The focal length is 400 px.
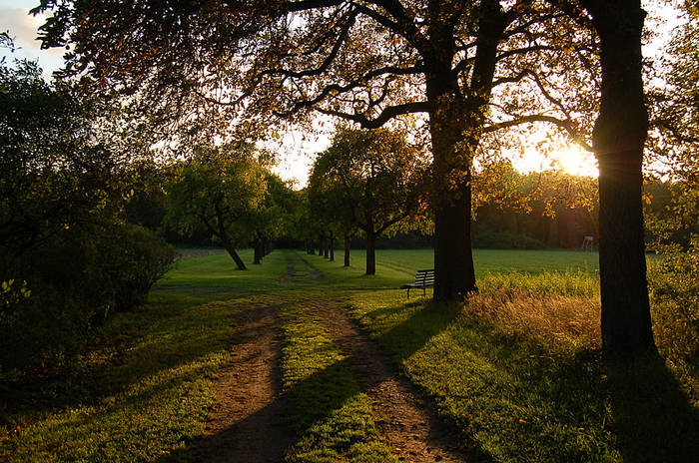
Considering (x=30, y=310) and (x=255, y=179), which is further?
(x=255, y=179)

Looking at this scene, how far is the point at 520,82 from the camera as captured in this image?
1418 cm

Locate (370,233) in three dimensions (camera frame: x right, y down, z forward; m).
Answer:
(1.84, 0.21, 34.34)

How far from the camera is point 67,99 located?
346 inches

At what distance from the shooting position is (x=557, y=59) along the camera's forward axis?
11195 mm

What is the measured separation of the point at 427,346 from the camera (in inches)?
341

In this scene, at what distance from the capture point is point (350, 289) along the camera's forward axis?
2223 cm

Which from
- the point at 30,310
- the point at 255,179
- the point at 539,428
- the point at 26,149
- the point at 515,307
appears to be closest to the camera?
the point at 539,428

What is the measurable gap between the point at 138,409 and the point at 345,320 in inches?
284

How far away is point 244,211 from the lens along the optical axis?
39562mm

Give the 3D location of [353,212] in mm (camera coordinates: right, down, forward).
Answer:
(374, -1620, 33312)

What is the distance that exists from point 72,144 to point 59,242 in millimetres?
2403

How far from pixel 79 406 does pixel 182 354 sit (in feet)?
8.79

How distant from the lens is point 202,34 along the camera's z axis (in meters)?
8.62

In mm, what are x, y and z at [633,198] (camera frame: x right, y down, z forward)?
(4848, -571, 6832)

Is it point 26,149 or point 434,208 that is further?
point 434,208

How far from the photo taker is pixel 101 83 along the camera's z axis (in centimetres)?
705

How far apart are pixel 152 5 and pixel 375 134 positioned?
1002cm

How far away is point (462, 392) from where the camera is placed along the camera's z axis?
6.09 metres

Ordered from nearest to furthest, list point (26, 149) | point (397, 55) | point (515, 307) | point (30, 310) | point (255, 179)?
point (30, 310) → point (26, 149) → point (515, 307) → point (397, 55) → point (255, 179)

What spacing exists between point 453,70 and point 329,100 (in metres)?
4.12

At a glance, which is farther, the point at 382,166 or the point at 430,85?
the point at 382,166

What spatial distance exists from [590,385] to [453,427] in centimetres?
237
